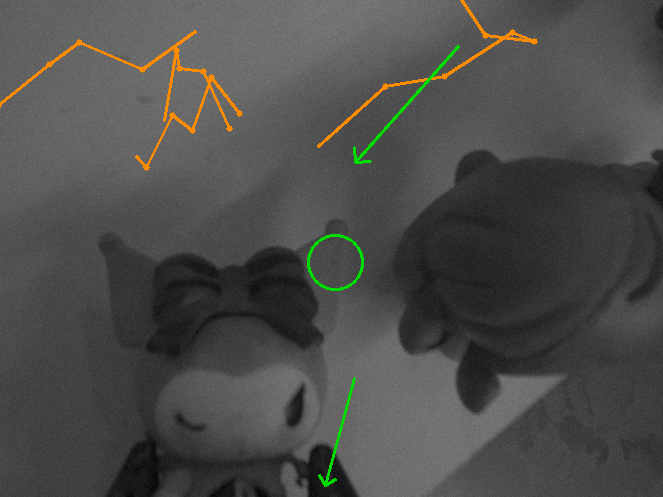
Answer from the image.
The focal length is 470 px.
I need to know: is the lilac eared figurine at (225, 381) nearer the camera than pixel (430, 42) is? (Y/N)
Y.
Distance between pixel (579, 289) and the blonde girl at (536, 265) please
0.7 cm.
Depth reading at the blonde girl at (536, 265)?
8.2 cm.
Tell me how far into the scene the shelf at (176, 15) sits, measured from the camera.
12.6 cm.
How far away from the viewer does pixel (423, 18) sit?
14.6 cm.
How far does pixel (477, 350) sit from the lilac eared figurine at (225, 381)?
5.0 cm.
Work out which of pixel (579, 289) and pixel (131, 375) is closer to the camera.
Pixel (579, 289).
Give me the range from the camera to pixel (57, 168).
10.9 cm.
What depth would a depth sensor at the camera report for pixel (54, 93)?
11.3 cm.
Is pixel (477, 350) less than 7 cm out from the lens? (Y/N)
N.
